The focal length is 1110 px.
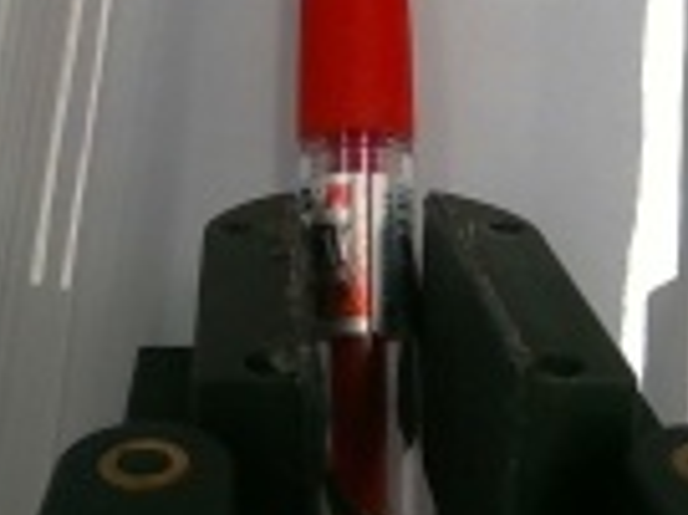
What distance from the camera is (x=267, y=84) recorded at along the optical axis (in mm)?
122

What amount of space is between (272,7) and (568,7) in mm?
33

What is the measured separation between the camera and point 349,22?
0.306 ft

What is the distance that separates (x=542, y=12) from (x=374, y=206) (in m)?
0.04

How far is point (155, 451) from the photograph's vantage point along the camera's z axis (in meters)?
0.07

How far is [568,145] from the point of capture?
4.77 inches

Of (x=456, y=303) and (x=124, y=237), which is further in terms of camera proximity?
(x=124, y=237)

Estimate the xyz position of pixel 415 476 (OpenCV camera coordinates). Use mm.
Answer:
(6, 18, 92)

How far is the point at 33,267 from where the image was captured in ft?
0.39

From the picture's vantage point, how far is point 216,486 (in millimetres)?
68

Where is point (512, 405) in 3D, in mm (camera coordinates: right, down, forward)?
(11, 10, 74)

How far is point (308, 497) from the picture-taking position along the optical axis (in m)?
0.08

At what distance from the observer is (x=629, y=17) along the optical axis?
4.86 inches

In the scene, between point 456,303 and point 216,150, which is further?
point 216,150

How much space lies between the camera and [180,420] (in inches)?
3.29

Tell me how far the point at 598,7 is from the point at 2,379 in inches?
3.02

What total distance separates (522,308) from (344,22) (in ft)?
0.10

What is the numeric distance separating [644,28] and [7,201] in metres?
0.07

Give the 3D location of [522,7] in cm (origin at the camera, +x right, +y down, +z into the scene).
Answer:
(2.0, -2.8, 12.4)
